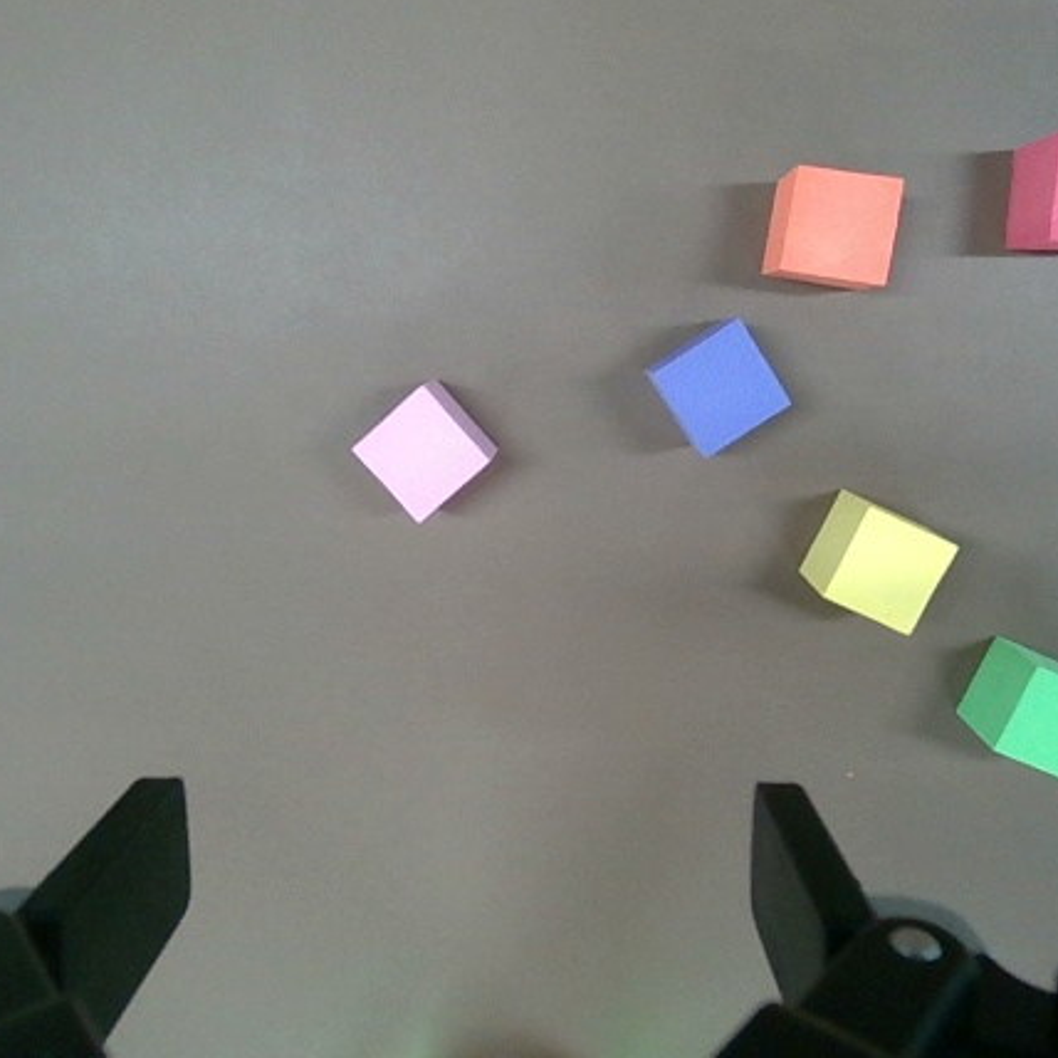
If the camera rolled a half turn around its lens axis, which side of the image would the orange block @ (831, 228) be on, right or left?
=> Left
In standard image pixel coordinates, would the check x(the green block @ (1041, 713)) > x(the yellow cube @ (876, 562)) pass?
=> Yes
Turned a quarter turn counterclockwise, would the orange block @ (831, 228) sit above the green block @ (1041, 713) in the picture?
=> No
